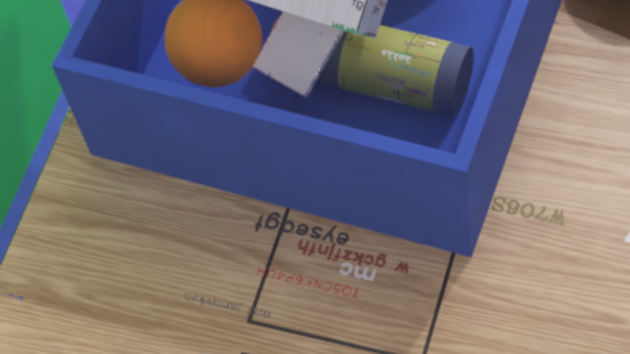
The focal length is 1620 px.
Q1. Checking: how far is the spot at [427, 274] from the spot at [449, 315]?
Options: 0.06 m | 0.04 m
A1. 0.04 m

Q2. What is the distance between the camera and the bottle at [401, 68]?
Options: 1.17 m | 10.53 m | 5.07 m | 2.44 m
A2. 1.17 m

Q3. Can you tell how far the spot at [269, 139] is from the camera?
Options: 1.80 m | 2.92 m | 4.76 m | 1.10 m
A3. 1.10 m

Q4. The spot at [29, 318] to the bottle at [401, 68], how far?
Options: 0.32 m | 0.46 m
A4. 0.32 m

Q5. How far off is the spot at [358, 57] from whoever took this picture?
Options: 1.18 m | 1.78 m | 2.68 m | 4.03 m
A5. 1.18 m

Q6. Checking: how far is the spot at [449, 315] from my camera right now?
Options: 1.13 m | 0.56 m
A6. 1.13 m

